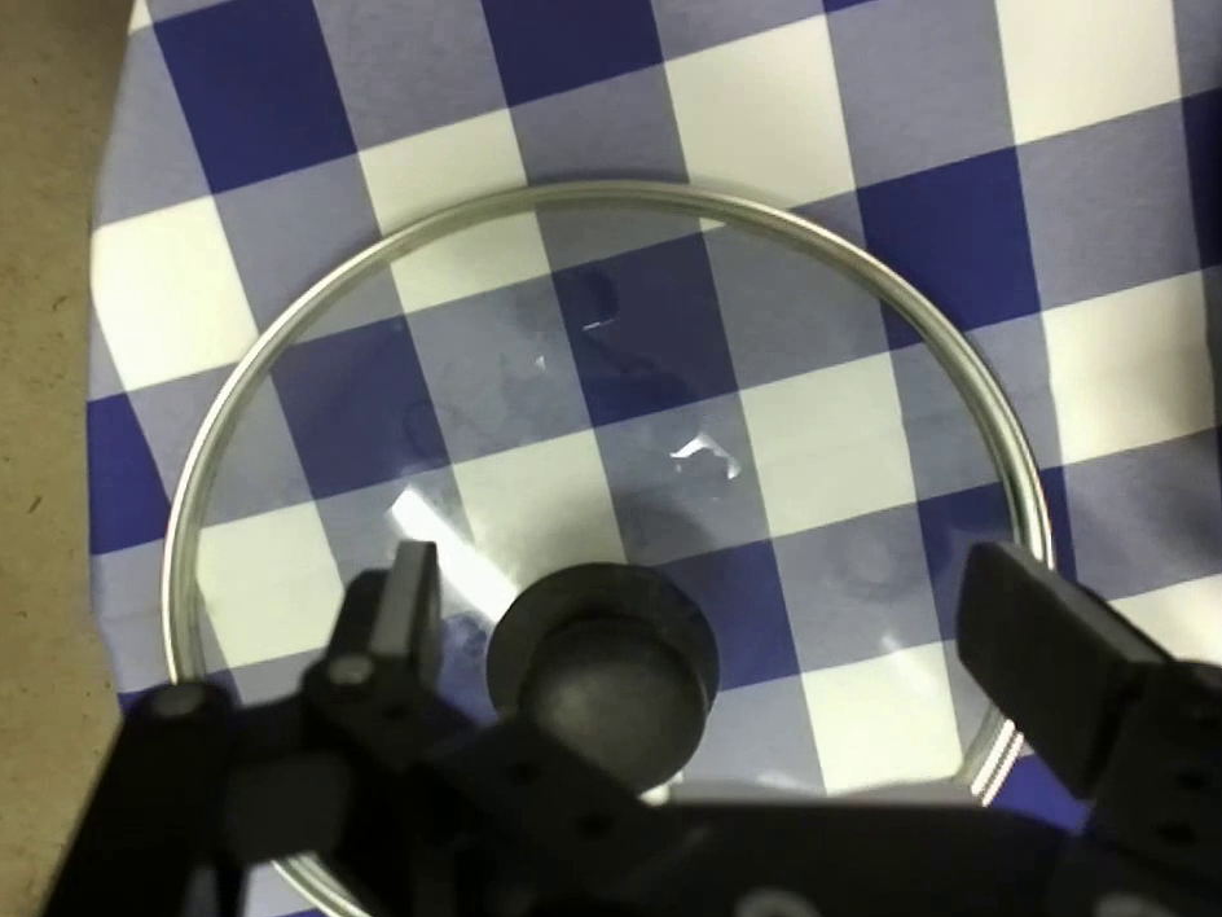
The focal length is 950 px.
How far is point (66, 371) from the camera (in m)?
1.092
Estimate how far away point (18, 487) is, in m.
1.130
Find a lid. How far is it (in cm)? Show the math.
Location: (611, 373)
Opposite edges: (218, 396), (1049, 555)
Size in pixels = sqrt((1049 - 218)^2 + (555 - 396)^2) = 846 px
Physical size ≈ 23.4 cm
Distance from the camera = focal length * physical size / size in pixels = 950 * 23.4 / 846 = 26.3 cm
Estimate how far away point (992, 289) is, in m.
0.249
